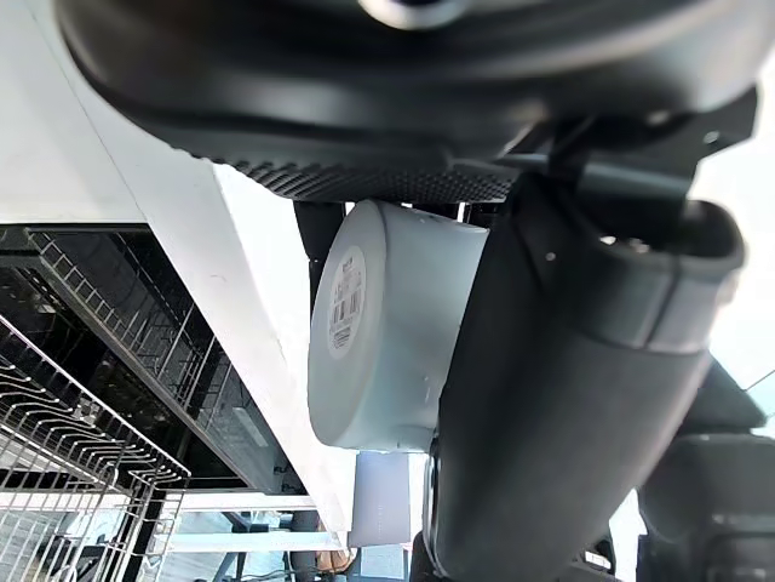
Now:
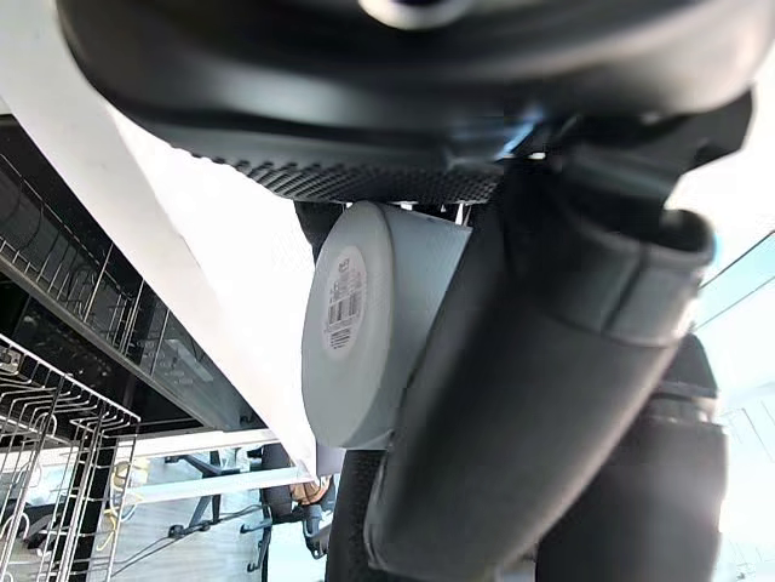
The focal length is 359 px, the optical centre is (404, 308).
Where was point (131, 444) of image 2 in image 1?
[178, 499]
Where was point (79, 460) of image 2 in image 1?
[129, 511]
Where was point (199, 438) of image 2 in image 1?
[240, 497]
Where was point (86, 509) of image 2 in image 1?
[128, 564]
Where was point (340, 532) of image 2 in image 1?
out of view
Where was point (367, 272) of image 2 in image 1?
moved
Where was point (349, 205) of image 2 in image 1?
on the gripper
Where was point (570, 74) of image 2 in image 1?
on the gripper
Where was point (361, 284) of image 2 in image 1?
moved
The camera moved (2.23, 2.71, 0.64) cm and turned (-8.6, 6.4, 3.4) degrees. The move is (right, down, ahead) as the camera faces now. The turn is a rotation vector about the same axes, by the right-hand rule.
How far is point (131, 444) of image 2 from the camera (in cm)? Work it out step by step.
Same point in image 1: (178, 499)
Lens distortion: small
With the camera's turn undone = (178, 499) rotated by (8.6, -6.4, -3.4) degrees = (147, 460)
Shift in x = 147 - 131 = 16 px
Pixels from centre = 147 - 404 = -257 px
Depth = (focal length × move right - pixels from centre × move ahead) / shift = (359 × 2.23 - (-257) × 0.64) / 16 = (800.57 - (-164.48)) / 16 = 965.05 / 16 = 60.3 cm
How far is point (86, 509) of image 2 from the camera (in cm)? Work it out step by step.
Same point in image 1: (128, 564)
Lens distortion: small
With the camera's turn undone = (128, 564) rotated by (8.6, -6.4, -3.4) degrees = (105, 525)
Shift in x = 105 - 86 = 19 px
Pixels from centre = 105 - 404 = -299 px
Depth = (focal length × move right - pixels from centre × move ahead) / shift = (359 × 2.23 - (-299) × 0.64) / 19 = (800.57 - (-191.36)) / 19 = 991.93 / 19 = 52.2 cm
